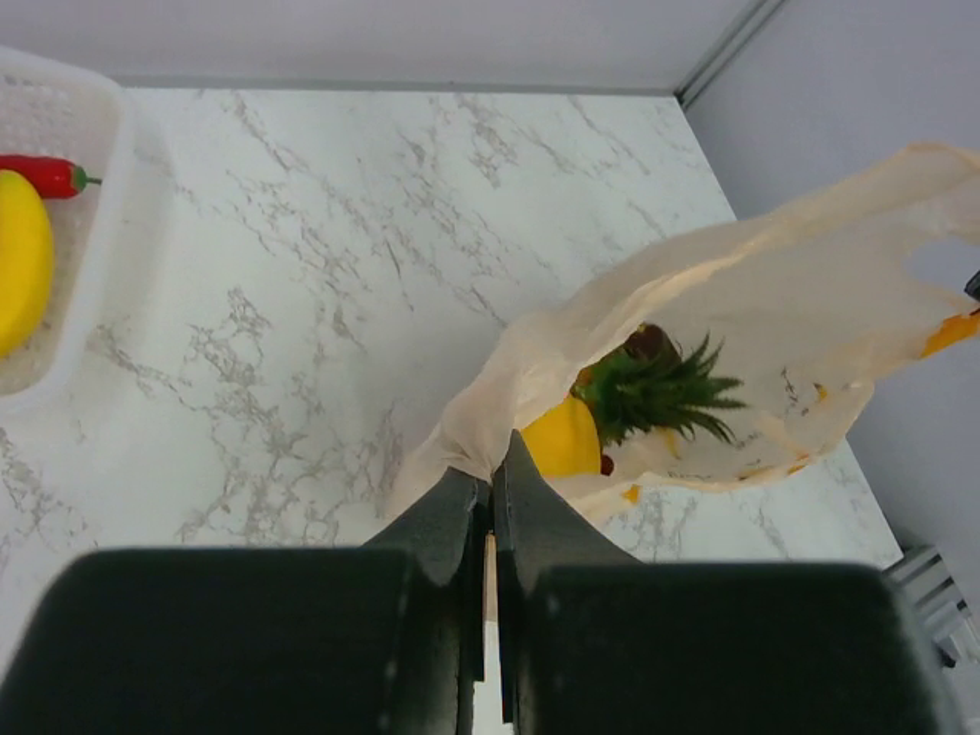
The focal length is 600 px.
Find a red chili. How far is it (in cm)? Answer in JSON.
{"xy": [46, 175], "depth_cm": 45.0}
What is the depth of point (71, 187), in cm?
45.7
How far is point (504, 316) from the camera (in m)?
0.630
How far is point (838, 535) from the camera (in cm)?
70.8
